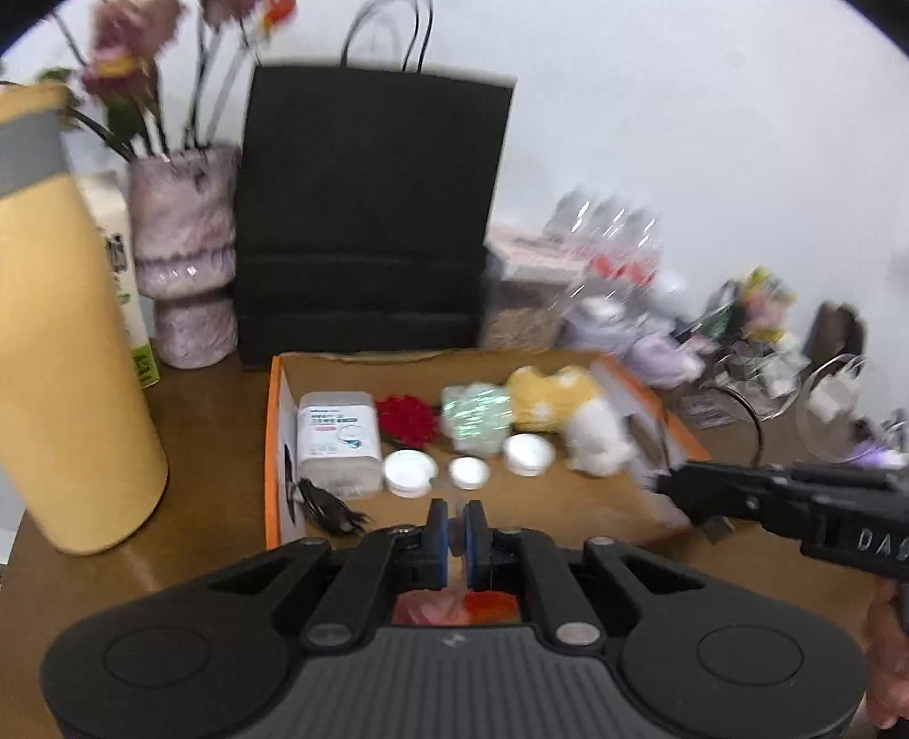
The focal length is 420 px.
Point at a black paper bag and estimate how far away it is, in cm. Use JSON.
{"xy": [369, 221], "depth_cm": 37.5}
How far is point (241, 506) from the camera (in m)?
0.287
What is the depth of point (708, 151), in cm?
49.7
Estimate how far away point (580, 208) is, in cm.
51.2
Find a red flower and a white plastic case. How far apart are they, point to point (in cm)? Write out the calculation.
Red flower: at (405, 420), depth ~ 35.4 cm
White plastic case: at (339, 440), depth ~ 30.2 cm
Gap in the image plane ~ 4.5 cm
Depth gap = 35.4 - 30.2 = 5.2 cm
Distance = sqrt(gap in the image plane**2 + depth gap**2) = sqrt(4.5**2 + 5.2**2) = 6.9 cm
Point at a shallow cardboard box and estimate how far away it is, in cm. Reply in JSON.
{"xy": [567, 512], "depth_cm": 33.9}
